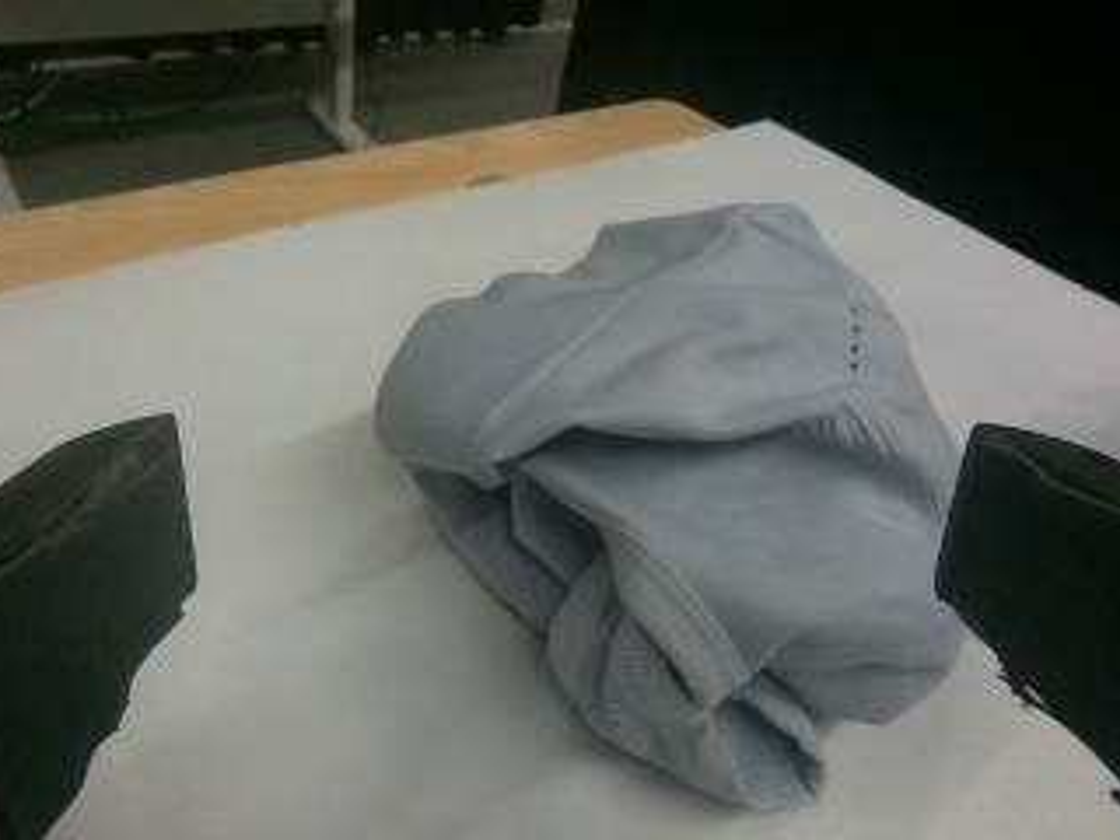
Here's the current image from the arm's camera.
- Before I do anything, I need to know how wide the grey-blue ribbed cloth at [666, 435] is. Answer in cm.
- The span of the grey-blue ribbed cloth at [666, 435] from edge to edge is 13.8 cm.
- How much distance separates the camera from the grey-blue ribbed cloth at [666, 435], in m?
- The grey-blue ribbed cloth at [666, 435] appears at a camera distance of 0.181 m.
